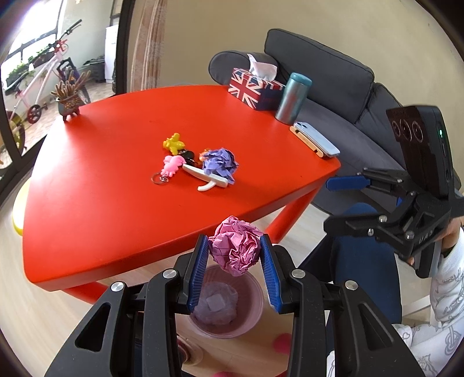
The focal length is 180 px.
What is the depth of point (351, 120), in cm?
98.3
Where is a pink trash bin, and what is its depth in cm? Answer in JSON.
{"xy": [255, 310], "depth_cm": 42.0}
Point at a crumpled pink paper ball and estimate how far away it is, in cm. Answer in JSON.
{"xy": [236, 249], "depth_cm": 10.5}
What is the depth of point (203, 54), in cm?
130.5
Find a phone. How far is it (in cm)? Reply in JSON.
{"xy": [315, 139], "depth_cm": 42.2}
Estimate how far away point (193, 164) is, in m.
0.286
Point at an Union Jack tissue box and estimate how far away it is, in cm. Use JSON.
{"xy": [255, 90], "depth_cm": 46.4}
